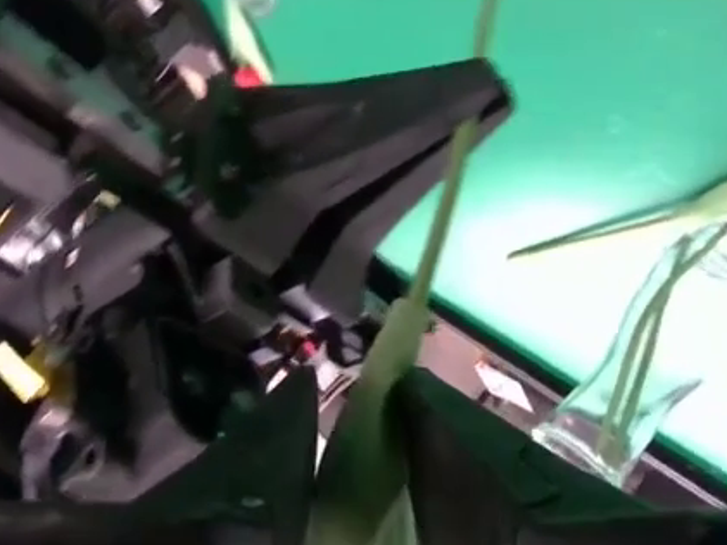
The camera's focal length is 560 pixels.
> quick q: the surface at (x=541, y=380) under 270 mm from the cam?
No.
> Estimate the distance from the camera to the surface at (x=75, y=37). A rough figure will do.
I'd estimate 139 mm.
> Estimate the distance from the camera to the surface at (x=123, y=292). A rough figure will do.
154 mm, roughly.
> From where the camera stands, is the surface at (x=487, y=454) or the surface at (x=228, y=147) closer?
The surface at (x=487, y=454) is closer.
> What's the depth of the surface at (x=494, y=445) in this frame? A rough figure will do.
Its depth is about 71 mm.
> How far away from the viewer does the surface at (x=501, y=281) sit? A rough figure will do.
Maybe 526 mm.
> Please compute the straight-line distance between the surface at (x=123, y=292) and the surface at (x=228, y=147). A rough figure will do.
Roughly 51 mm in a straight line.
